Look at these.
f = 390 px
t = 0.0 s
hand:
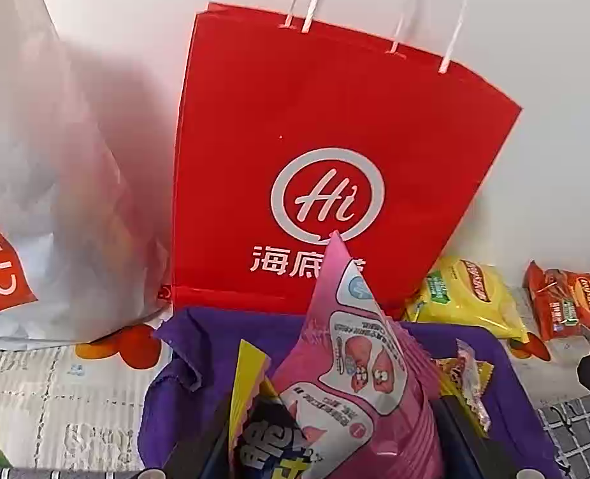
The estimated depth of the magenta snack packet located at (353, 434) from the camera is 3.3 inches.
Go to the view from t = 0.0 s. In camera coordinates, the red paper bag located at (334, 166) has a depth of 10.7 inches.
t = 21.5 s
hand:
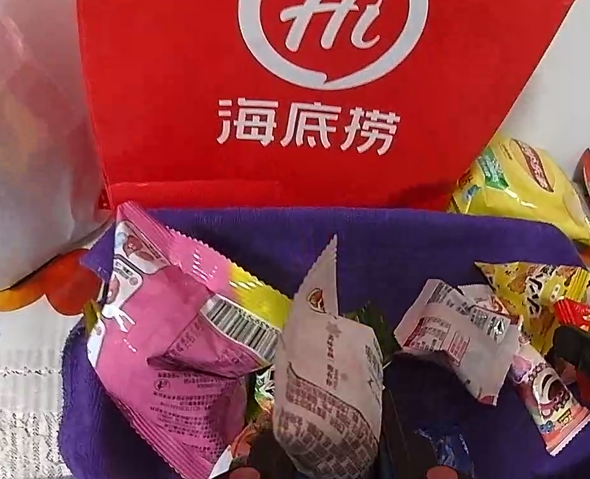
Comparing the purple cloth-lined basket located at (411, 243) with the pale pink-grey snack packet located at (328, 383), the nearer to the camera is the pale pink-grey snack packet.
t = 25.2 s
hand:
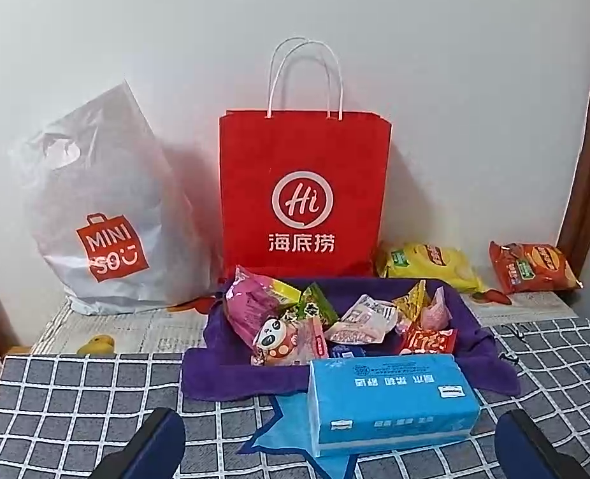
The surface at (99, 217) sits 18.8 inches from the camera.
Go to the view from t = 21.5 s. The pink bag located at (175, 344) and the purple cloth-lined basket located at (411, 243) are 6.9 inches apart.
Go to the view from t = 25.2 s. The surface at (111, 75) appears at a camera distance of 21.2 inches.
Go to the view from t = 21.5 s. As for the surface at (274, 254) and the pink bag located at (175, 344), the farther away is the surface at (274, 254).
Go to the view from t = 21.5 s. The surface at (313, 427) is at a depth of 3.0 inches.
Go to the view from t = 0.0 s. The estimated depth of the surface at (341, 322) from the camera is 4.1 inches.
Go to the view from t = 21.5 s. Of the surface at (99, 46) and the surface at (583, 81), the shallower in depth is the surface at (99, 46).
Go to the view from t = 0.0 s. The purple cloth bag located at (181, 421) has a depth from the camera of 9.8 inches.
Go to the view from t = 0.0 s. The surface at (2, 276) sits 8.9 inches from the camera.
